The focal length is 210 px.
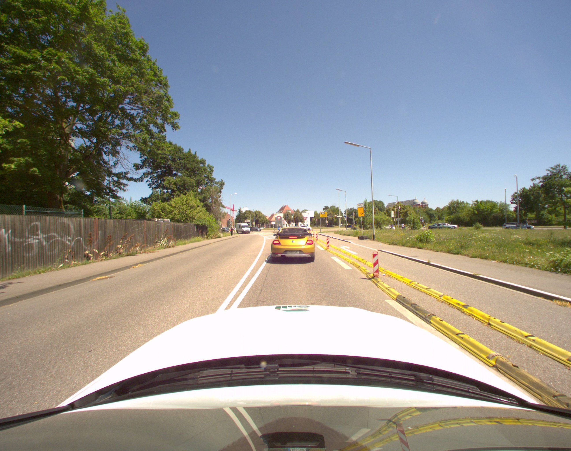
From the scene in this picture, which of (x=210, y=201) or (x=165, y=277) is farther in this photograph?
(x=210, y=201)

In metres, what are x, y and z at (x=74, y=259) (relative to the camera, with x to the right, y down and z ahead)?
(-9.30, 1.49, 9.23)

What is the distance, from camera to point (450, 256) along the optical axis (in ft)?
30.3

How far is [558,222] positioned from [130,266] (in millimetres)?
20923

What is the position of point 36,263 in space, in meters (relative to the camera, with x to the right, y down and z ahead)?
(-9.17, 1.41, 7.75)

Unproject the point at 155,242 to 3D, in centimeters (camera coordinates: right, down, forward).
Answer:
(-981, 131, 1562)

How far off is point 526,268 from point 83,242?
16.9m

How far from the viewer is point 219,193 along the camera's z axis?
43779 mm

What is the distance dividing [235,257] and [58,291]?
239 inches

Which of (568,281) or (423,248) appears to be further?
(423,248)

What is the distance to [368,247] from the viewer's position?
1465 centimetres

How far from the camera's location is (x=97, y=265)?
8.92 m

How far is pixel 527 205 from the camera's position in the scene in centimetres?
5364

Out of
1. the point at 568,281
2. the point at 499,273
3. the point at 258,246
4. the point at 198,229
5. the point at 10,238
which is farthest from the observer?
the point at 198,229

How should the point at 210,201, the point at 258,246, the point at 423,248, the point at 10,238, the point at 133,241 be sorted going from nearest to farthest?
the point at 10,238
the point at 423,248
the point at 133,241
the point at 258,246
the point at 210,201

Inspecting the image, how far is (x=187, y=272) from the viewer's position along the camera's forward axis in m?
7.53

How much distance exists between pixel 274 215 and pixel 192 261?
34.2 meters

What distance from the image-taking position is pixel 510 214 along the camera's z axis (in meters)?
60.3

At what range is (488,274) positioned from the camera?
588 centimetres

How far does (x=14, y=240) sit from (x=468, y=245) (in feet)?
58.0

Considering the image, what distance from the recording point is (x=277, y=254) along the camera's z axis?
8.20m

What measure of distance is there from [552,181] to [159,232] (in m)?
56.1

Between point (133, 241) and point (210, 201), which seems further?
point (210, 201)
